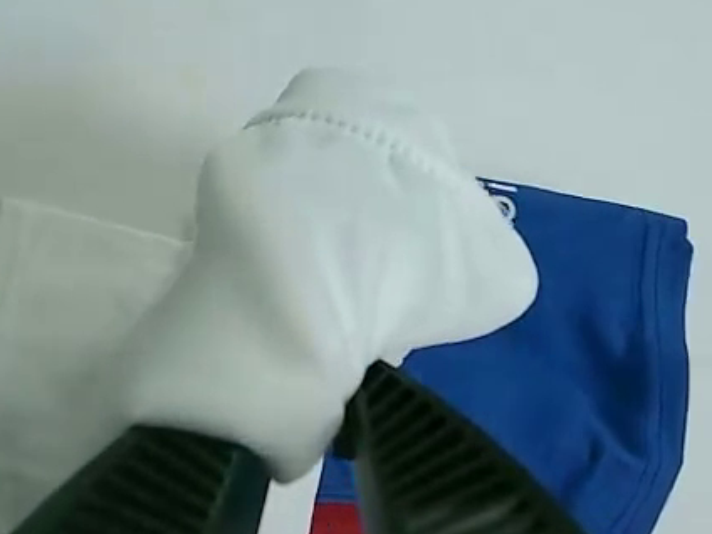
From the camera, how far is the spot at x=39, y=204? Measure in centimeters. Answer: 29.9
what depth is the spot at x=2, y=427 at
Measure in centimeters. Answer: 27.7
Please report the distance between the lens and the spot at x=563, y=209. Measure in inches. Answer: 12.3
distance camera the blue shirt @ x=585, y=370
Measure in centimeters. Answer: 29.4
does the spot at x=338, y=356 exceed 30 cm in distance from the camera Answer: no
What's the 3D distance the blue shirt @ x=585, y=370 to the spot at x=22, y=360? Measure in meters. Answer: 0.213
